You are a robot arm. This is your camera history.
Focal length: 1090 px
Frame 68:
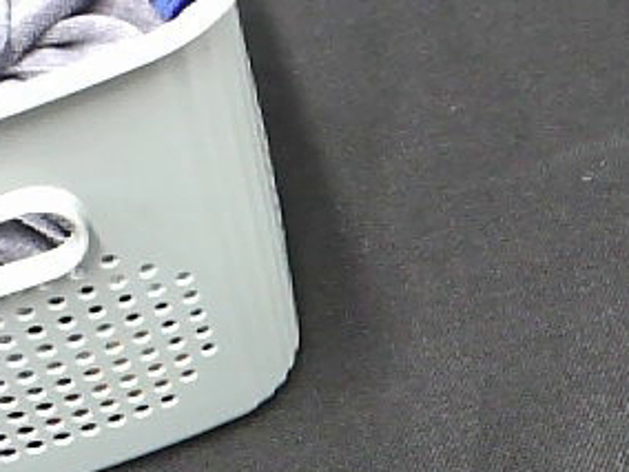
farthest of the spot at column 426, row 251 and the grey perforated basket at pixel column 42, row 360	the spot at column 426, row 251
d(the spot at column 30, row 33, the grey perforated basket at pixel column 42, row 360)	141 mm
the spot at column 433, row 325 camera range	449 mm
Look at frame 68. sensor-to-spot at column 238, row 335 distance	390 mm
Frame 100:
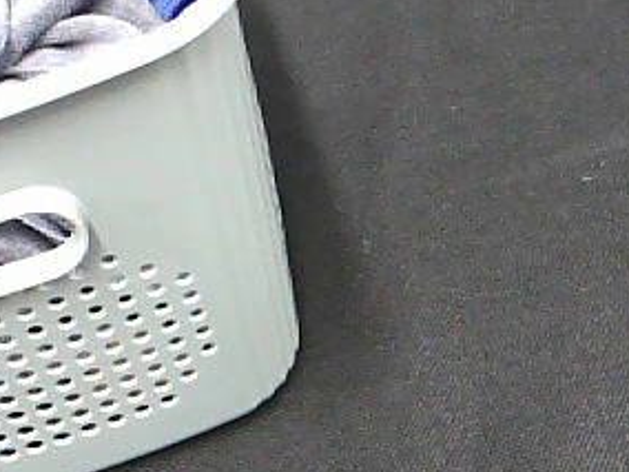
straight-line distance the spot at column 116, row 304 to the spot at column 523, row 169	226 mm
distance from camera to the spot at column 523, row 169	503 mm
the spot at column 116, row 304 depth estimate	352 mm
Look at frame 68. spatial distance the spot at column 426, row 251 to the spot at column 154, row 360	148 mm
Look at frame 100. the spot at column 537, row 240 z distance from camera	472 mm
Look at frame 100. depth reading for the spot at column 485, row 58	561 mm
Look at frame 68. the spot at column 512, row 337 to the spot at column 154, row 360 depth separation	61 mm
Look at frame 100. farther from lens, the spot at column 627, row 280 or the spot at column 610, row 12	the spot at column 610, row 12
